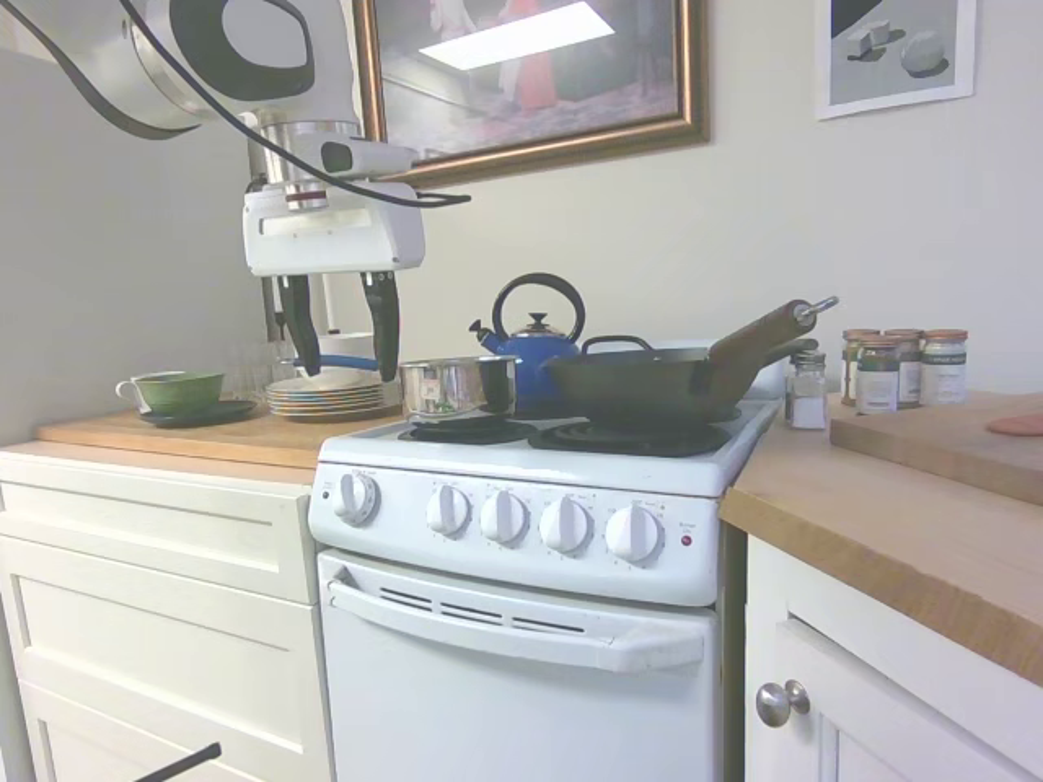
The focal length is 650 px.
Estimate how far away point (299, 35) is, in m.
0.486
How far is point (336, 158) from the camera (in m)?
0.524
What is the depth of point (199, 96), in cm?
46.8
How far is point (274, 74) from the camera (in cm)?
47.0
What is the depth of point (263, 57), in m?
0.461
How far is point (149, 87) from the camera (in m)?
0.474
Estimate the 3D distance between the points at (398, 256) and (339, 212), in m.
0.074
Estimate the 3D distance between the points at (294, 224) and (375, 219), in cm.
10.2
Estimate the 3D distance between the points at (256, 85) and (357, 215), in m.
0.121
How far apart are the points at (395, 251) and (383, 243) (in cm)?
1.4
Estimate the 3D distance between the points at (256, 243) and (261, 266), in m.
0.022
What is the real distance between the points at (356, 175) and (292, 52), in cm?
9.5
